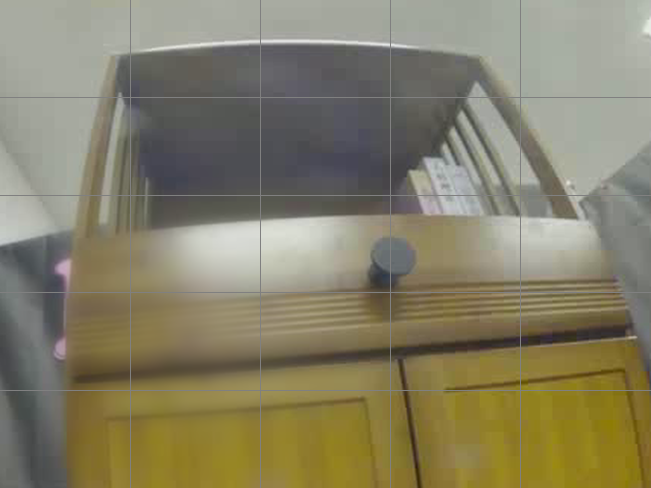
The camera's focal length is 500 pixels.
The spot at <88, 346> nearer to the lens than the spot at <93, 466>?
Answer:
no
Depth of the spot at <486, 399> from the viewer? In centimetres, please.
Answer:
28.1 centimeters
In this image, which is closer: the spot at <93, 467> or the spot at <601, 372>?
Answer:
the spot at <93, 467>
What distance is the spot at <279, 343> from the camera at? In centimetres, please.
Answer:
28.0 centimeters
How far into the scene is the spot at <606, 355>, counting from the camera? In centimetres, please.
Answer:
31.3 centimeters
